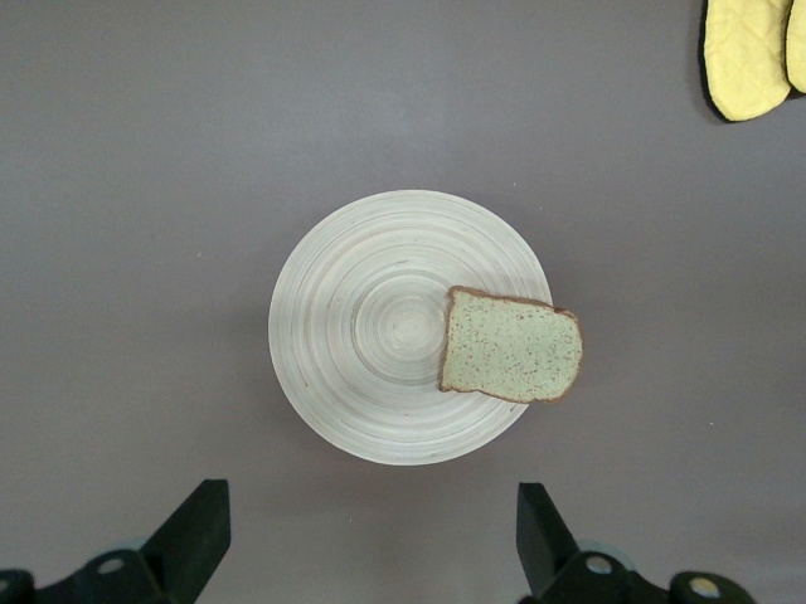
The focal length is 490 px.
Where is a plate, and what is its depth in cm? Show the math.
Position in the image: (359, 298)
Edges: (374, 461), (436, 193)
Apparent size = √((436 - 374)² + (461 - 193)²) = 275 px
Physical size ≈ 30.0 cm
Distance from the camera = focal length × physical size / apparent size = 490 × 30.0 / 275 = 53.5 cm
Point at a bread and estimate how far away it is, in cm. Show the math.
Position in the image: (513, 349)
Edges: (446, 337), (581, 359)
Apparent size = √((581 - 446)² + (359 - 337)²) = 137 px
Physical size ≈ 13.9 cm
Distance from the camera = focal length × physical size / apparent size = 490 × 13.9 / 137 = 49.7 cm
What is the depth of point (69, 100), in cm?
47.6
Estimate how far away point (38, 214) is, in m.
0.497
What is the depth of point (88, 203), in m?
0.498
